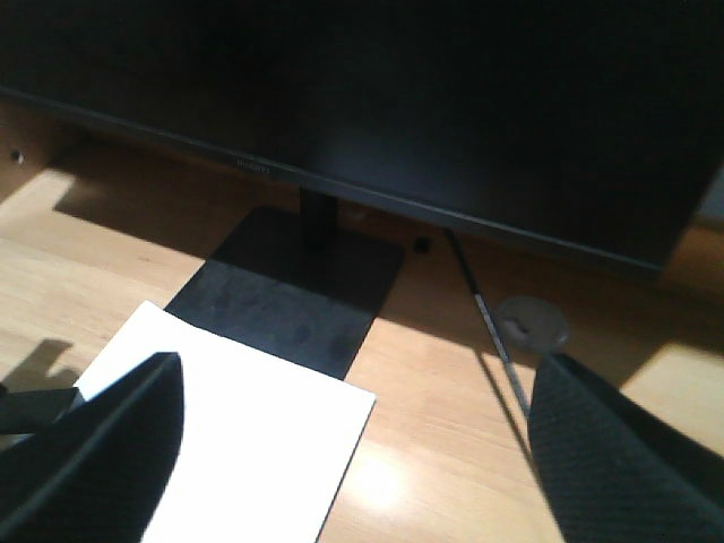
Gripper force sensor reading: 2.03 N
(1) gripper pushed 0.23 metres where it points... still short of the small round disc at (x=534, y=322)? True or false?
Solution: True
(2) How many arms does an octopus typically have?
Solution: Eight arms
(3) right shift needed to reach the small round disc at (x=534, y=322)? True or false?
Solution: True
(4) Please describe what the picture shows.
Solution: The picture shows a black monitor on a wooden surface, with a flat white rectangular item in front of its stand, a thin dark rod to the right, and dark gripper fingers at the lower edges.
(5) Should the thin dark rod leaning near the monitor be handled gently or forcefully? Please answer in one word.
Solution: Gently
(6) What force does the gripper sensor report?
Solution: The gripper sensor reports a force of 2.03 N.
